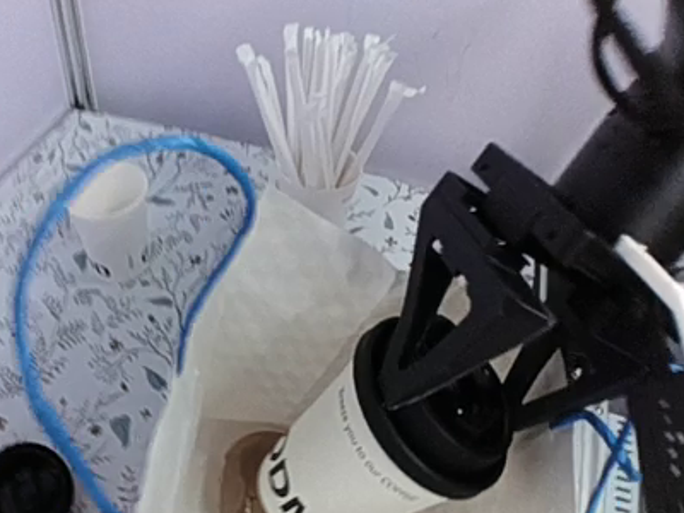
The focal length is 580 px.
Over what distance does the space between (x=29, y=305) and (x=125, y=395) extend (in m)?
0.166

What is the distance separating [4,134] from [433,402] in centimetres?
74.9

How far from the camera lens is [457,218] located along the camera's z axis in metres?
0.205

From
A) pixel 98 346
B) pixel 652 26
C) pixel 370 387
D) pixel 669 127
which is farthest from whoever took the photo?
pixel 652 26

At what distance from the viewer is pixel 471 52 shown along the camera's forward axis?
68.2cm

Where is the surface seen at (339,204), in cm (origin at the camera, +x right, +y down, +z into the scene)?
(-0.2, -5.4, 60.2)

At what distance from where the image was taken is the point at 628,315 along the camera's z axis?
0.632 feet

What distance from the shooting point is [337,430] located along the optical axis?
0.243 meters

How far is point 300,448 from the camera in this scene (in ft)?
0.896

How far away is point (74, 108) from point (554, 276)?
0.874 metres

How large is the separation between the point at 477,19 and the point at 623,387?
22.02 inches

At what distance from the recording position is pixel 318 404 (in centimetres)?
26.7

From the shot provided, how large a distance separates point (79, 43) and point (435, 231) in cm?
80.3

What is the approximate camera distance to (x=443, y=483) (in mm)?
220

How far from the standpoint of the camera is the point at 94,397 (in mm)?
502

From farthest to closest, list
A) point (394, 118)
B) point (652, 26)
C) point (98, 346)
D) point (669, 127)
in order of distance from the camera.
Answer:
point (394, 118)
point (652, 26)
point (98, 346)
point (669, 127)

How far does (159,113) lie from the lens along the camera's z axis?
0.871 meters

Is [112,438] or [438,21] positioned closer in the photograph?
[112,438]

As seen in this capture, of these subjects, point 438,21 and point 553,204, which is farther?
point 438,21

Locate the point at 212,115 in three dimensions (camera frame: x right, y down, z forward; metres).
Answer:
(-0.192, -0.215, 0.850)

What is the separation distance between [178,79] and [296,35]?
1.124 feet

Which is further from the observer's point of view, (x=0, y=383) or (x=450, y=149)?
(x=450, y=149)

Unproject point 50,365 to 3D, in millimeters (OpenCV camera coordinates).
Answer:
(-287, 105, 518)
